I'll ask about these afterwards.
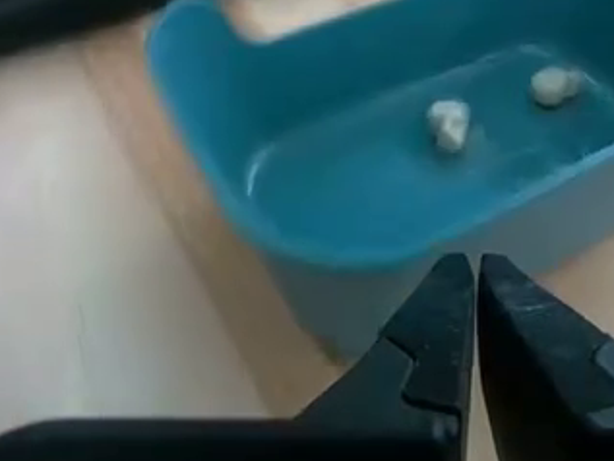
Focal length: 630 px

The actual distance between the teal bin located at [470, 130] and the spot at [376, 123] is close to 3.2 cm.
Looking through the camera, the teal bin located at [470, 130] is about 20.8 cm away.
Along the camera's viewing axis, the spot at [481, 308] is 9.1 cm out.
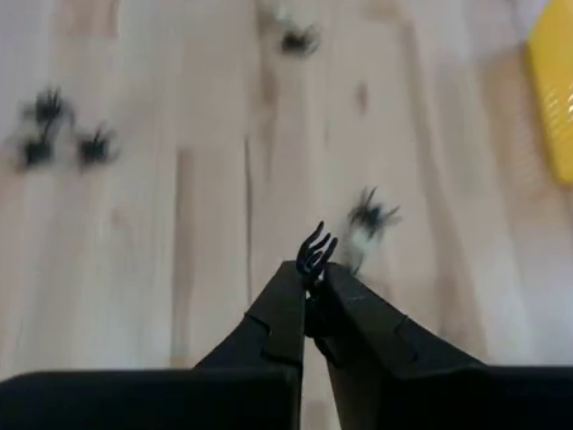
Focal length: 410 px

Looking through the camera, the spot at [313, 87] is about 29.0 cm away.
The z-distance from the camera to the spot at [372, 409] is 6.7 cm.
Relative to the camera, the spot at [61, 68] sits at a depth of 26.7 cm.
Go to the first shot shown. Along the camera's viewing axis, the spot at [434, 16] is 20.9 cm out.
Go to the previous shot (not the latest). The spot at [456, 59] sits 22.2 cm from the camera.
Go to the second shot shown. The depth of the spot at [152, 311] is 23.0 cm.
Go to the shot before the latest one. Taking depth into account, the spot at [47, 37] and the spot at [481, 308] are 23.1 cm apart.
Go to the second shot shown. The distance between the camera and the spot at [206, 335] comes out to 23.1 cm.
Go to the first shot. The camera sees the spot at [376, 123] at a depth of 21.5 cm.
